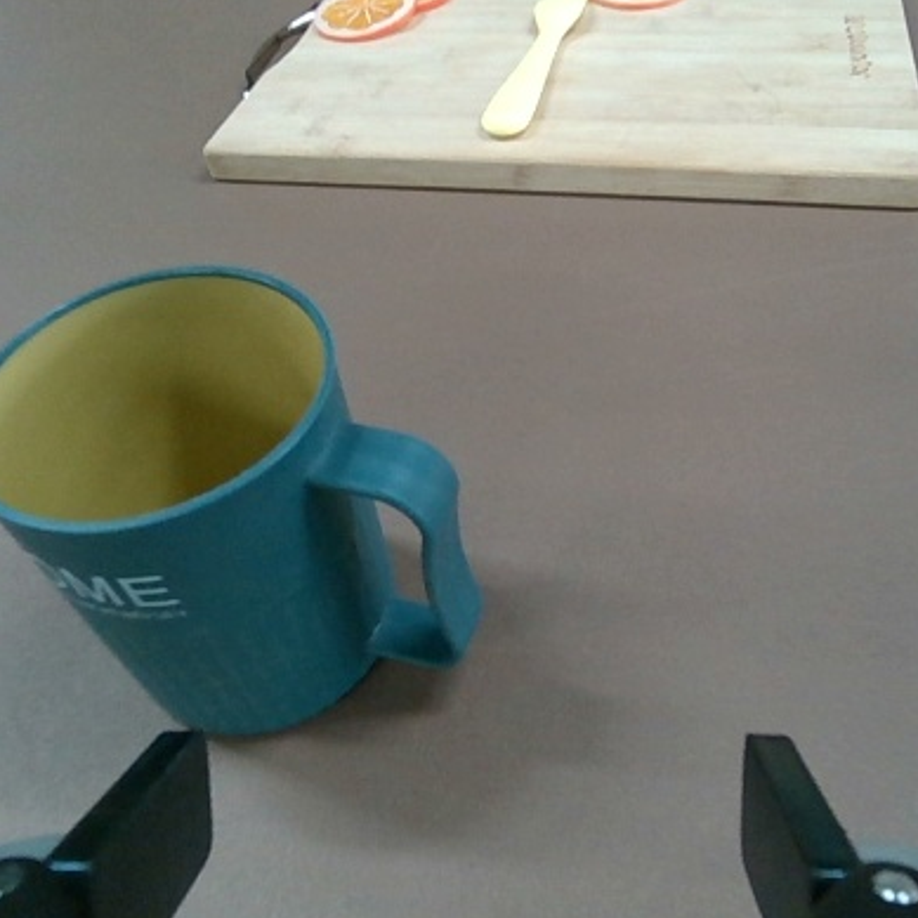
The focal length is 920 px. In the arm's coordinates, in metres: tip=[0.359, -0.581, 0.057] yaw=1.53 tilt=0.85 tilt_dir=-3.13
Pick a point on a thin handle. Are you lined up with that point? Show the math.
Thin handle: at (397, 468)
Where the gripper would land if lowered straight down: (510, 904)
Gap right in the image ~ -0.018 m
Gap up in the image ~ 0.065 m
Image right, in the arm's axes = (cos(yaw), sin(yaw)) = (cos(1.53), sin(1.53)) = (0.041, 0.999)
Image up, in the arm's axes = (-sin(yaw), cos(yaw)) = (-0.999, 0.041)
Move = gap right * image right + gap up * image up = -0.018 * (0.041, 0.999) + 0.065 * (-0.999, 0.041) = (-0.066, -0.015) m
Target = tip + move = (0.359, -0.581) + (-0.066, -0.015) = (0.293, -0.596) m
Length of the move = sqrt((-0.066)**2 + (-0.015)**2) = 0.068 m
Lined up (within 0.02 m)? 0.068 >= 0.02, so no
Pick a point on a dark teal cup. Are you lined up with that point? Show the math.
Dark teal cup: at (161, 442)
Where the gripper would land if lowered straight down: (510, 904)
Gap right in the image ~ -0.095 m
Gap up in the image ~ 0.110 m
Image right, in the arm's axes = (cos(yaw), sin(yaw)) = (cos(1.53), sin(1.53)) = (0.041, 0.999)
Image up, in the arm's axes = (-sin(yaw), cos(yaw)) = (-0.999, 0.041)
Move = gap right * image right + gap up * image up = -0.095 * (0.041, 0.999) + 0.110 * (-0.999, 0.041) = (-0.114, -0.090) m
Target = tip + move = (0.359, -0.581) + (-0.114, -0.090) = (0.245, -0.671) m
Length of the move = sqrt((-0.114)**2 + (-0.090)**2) = 0.145 m
Lined up (within 0.02 m)? 0.145 >= 0.02, so no
